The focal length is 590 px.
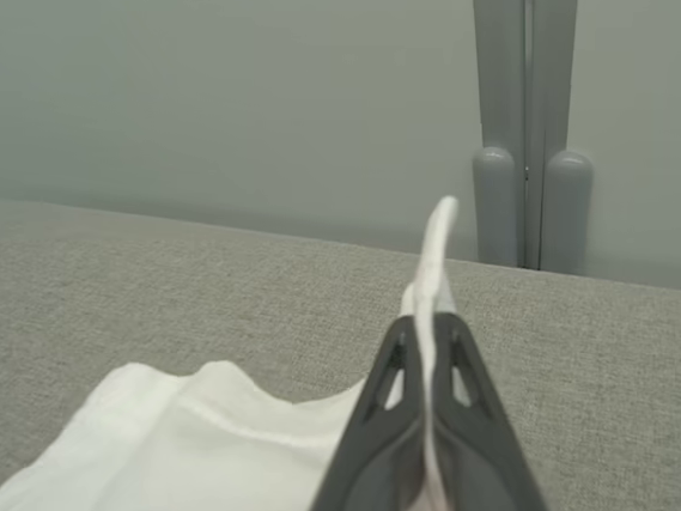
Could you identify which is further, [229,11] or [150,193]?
[150,193]

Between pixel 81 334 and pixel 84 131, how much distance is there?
0.547m

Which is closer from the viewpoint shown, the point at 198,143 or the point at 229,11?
the point at 229,11

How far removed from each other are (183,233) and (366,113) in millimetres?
297

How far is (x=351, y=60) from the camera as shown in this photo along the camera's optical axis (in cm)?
49.9

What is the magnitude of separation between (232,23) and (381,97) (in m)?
0.142

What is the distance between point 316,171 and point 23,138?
40.9cm

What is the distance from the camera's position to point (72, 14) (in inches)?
23.36

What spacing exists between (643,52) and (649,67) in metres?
0.013

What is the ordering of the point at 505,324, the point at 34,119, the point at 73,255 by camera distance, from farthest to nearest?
the point at 34,119, the point at 73,255, the point at 505,324

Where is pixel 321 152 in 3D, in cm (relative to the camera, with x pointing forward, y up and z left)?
(58.1, 10.0, 1.7)

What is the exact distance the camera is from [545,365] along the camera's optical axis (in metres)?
0.184

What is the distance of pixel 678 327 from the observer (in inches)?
7.41

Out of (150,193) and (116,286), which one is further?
(150,193)

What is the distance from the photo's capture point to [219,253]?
0.256 metres

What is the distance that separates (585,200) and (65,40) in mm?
527

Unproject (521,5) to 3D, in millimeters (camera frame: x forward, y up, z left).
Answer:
(411, 177, -128)

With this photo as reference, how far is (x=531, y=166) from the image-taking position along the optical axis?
492 millimetres

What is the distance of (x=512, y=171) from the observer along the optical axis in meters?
0.493

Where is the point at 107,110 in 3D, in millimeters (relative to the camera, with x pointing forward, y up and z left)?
(670, 156, 249)

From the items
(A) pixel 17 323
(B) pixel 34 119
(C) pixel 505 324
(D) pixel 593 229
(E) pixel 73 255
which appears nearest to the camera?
(C) pixel 505 324

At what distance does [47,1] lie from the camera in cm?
59.7

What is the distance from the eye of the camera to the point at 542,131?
0.467 metres
